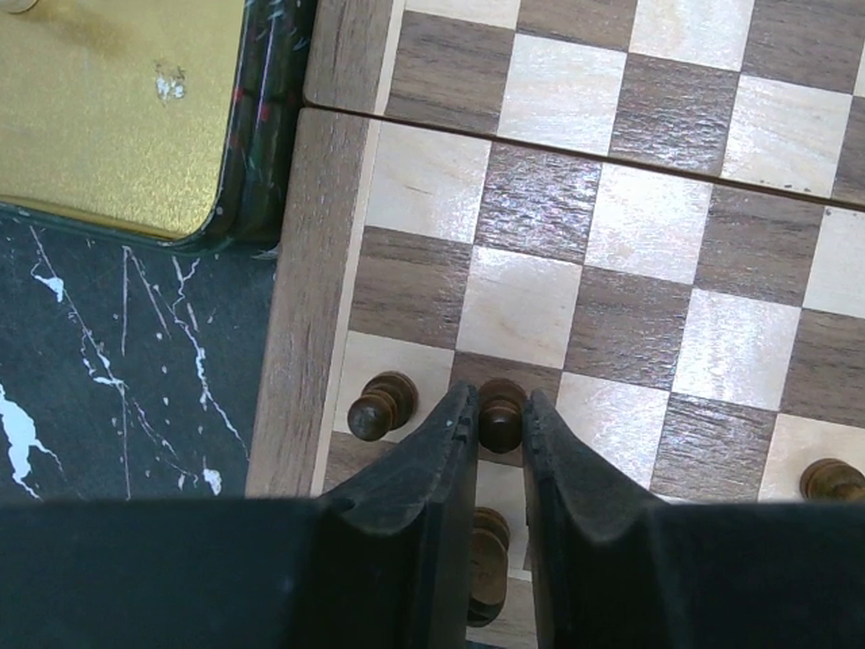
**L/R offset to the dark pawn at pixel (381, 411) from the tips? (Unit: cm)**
2.8 centimeters to the left

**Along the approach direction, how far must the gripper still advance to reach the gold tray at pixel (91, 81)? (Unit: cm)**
9.6 centimeters

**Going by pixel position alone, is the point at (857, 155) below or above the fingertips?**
above

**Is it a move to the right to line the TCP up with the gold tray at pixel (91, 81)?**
no

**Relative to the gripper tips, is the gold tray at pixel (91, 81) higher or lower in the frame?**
higher

